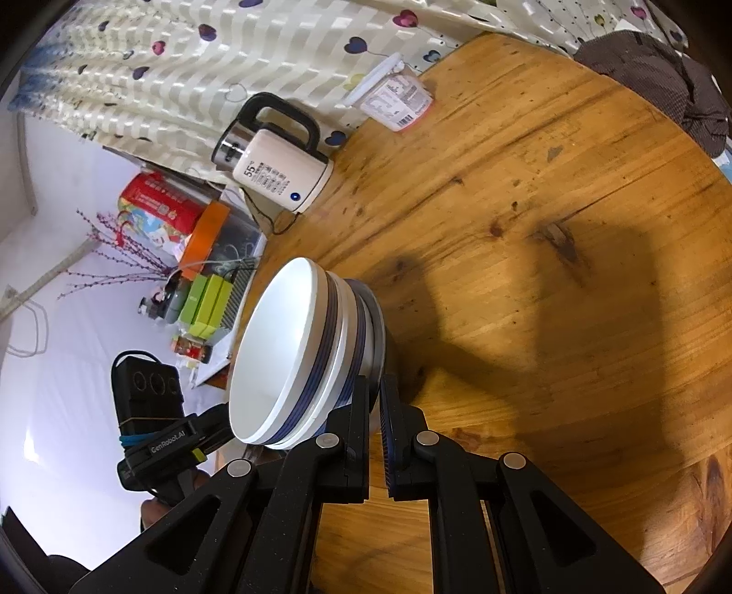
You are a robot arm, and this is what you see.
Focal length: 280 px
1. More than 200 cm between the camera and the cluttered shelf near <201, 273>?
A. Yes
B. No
B
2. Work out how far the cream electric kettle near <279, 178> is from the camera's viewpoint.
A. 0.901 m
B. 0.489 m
B
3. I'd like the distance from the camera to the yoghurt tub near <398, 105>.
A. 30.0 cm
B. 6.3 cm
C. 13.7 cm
A
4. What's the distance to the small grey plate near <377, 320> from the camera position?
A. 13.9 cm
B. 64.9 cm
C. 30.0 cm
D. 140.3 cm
A
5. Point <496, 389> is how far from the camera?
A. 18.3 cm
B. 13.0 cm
B
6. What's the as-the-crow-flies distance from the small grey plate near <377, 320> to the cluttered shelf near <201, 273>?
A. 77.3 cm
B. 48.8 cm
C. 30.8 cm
A
